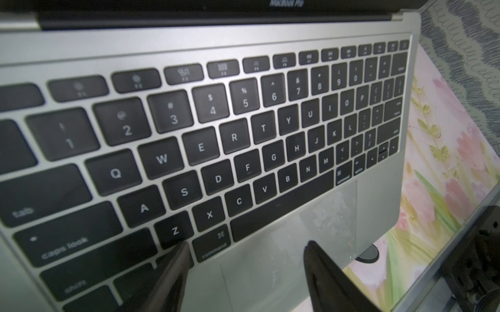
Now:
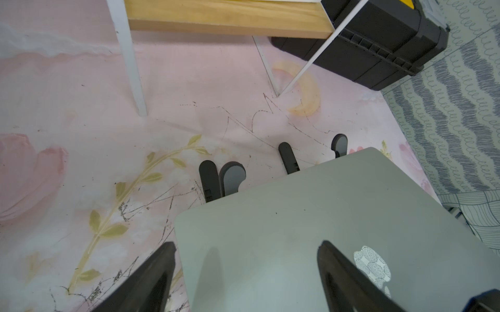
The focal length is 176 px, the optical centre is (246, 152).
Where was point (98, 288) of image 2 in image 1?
out of view
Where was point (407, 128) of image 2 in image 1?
[436, 63]
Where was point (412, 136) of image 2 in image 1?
[443, 73]
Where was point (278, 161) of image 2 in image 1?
hidden
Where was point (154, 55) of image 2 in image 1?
out of view
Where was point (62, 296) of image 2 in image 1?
out of view
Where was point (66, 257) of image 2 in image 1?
out of view
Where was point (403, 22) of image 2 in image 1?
out of view
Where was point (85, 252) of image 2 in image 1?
out of view
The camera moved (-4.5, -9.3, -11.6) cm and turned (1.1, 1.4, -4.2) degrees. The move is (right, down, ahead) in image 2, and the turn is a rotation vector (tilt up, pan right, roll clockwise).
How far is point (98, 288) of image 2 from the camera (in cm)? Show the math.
Same point in image 1: out of view, so can't triangulate
Depth by eye: about 21.2 cm
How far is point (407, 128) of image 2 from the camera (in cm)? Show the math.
Same point in image 1: (436, 63)
Lens distortion: small, but non-square pixels can throw off triangulation
Depth by eye: about 58.0 cm
